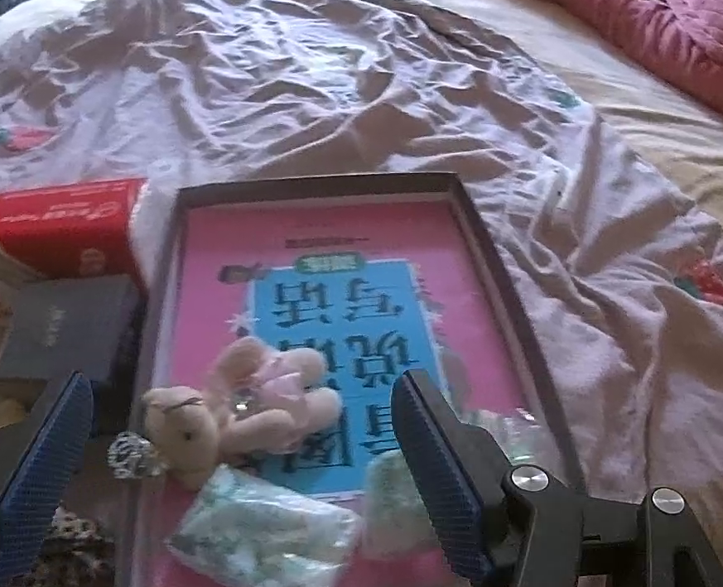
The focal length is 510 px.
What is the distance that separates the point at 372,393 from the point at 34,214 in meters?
0.241

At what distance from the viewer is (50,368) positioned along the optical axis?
9.02 inches

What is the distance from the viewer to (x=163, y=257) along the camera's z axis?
0.318 meters

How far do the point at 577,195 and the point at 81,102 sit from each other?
571 mm

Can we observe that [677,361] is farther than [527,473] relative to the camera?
Yes

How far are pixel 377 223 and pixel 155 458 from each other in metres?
0.239

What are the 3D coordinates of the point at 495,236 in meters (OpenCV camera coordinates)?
(0.105, -0.042, 0.386)

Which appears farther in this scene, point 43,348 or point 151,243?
point 151,243

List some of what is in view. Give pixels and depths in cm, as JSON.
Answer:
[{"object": "pink plush rabbit", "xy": [248, 411], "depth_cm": 24.8}, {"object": "dark-rimmed tray", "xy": [521, 329], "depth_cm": 30.7}]

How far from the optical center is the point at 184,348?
0.302m

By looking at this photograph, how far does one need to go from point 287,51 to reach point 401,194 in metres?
0.347

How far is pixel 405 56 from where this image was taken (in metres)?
0.604

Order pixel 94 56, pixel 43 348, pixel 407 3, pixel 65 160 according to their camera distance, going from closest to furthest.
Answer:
pixel 43 348
pixel 65 160
pixel 94 56
pixel 407 3

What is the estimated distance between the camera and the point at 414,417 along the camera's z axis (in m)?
0.108

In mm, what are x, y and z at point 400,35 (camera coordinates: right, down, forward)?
(68, -352, 647)

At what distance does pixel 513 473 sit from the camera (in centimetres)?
8.5

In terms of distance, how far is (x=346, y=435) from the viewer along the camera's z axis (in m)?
0.275

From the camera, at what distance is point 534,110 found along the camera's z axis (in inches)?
20.30
